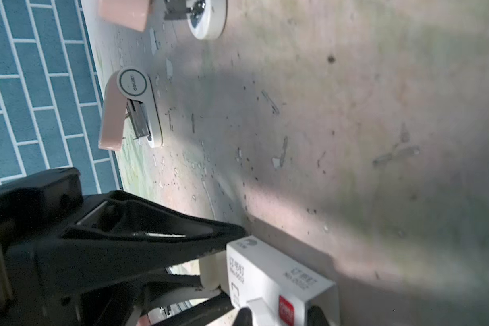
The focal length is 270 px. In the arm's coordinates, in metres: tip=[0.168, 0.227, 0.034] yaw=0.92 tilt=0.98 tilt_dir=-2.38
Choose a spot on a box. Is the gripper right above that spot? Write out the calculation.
Box: pixel (273, 286)
Spot straight below the gripper: (278, 317)
Gap right in the picture ≈ -0.004 m
Gap up in the picture ≈ 0.010 m
Picture right, in the arm's axes = (cos(yaw), sin(yaw)) = (cos(0.92), sin(0.92)) = (0.606, 0.796)
Picture up, in the arm's axes = (-sin(yaw), cos(yaw)) = (-0.796, 0.606)
Move = gap right · picture right + gap up · picture up = -0.004 · (0.606, 0.796) + 0.010 · (-0.796, 0.606) = (-0.010, 0.003) m
New position = tip + move = (0.168, 0.227) + (-0.010, 0.003) = (0.158, 0.230) m
Length of the move = √((-0.010)² + 0.003²) = 0.010 m
Lined up (within 0.02 m)? 0.010 < 0.02, so yes
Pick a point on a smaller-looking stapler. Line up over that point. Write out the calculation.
Smaller-looking stapler: pixel (130, 101)
Spot straight below the gripper: (278, 317)
Gap right in the picture ≈ -0.209 m
Gap up in the picture ≈ 0.050 m
Picture right, in the arm's axes = (cos(yaw), sin(yaw)) = (cos(0.92), sin(0.92)) = (0.606, 0.796)
Picture up, in the arm's axes = (-sin(yaw), cos(yaw)) = (-0.796, 0.606)
Move = gap right · picture right + gap up · picture up = -0.209 · (0.606, 0.796) + 0.050 · (-0.796, 0.606) = (-0.166, -0.136) m
New position = tip + move = (0.168, 0.227) + (-0.166, -0.136) = (0.002, 0.091) m
Length of the move = √((-0.166)² + (-0.136)²) = 0.215 m
Lined up before moving (within 0.02 m)? 0.215 ≥ 0.02, so no
